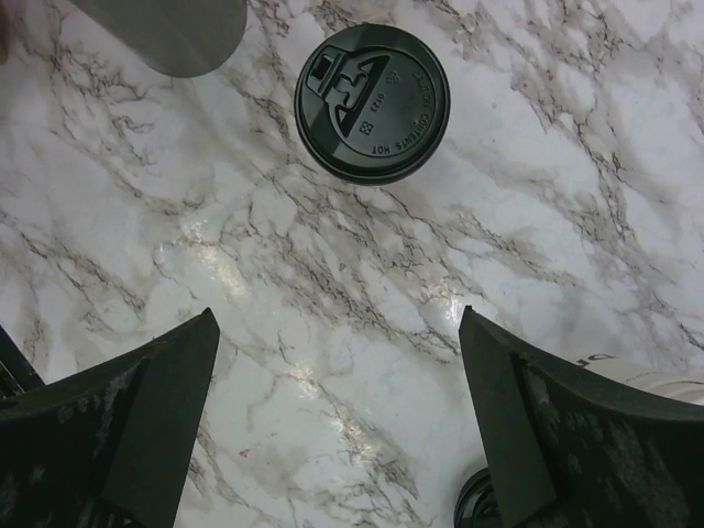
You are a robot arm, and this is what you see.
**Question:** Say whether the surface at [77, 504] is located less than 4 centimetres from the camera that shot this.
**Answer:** No

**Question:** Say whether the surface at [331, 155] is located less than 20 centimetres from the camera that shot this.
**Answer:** No

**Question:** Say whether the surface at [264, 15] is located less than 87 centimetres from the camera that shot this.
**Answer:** Yes

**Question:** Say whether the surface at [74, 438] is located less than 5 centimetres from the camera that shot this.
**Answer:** No

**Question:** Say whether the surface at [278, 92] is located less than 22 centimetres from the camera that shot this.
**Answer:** No

